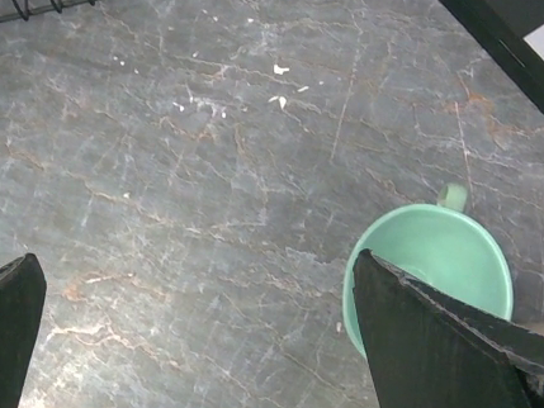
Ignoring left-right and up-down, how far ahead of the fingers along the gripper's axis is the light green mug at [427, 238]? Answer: 4.1 inches
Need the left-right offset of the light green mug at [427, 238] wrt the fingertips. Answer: Right: 5.2 inches
